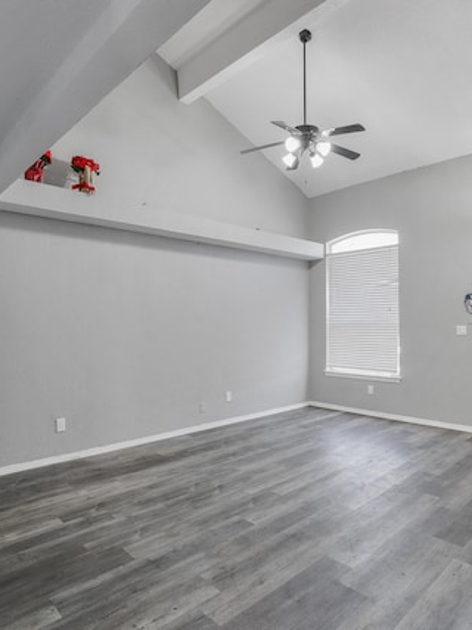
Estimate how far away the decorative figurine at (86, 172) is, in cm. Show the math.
Endpoints: (85, 156), (85, 193)
True span ≈ 36.8 cm
Span in the image = 193 − 156 = 37 px
Focal length ≈ 420 px
Distance from the camera = focal length × true span / span in the image = 420 × 36.8 / 37 = 417.7 cm
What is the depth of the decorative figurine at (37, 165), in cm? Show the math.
Endpoints: (48, 149), (31, 181)
True span ≈ 32.3 cm
Span in the image = √((48 − 31)² + (181 − 149)²) = 36 px
Distance from the camera = focal length × true span / span in the image = 420 × 32.3 / 36 = 376.8 cm
